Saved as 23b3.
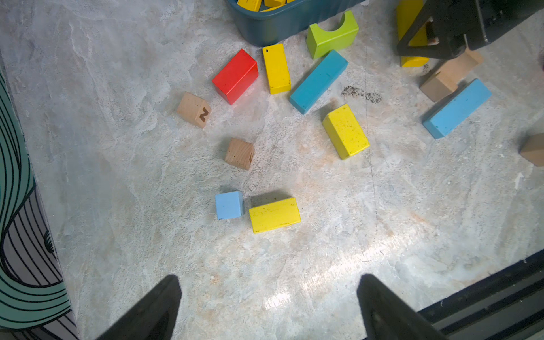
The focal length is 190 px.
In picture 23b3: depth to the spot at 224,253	25 centimeters
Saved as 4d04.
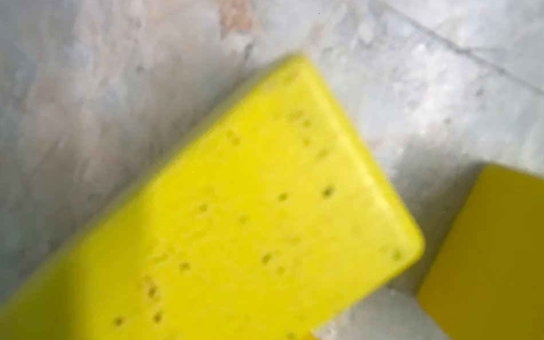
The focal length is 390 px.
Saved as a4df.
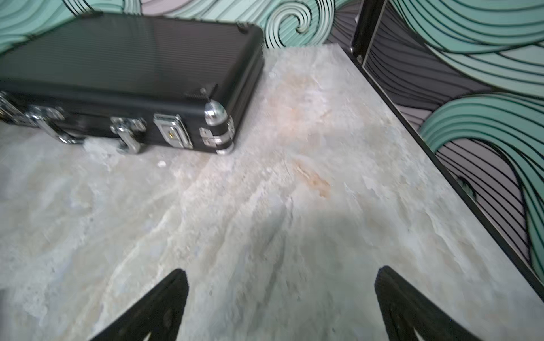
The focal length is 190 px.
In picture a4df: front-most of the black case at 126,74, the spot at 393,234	the spot at 393,234
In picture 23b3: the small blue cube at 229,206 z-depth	23 centimeters
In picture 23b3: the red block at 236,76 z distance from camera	25 centimeters
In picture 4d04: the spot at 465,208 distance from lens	8 centimeters
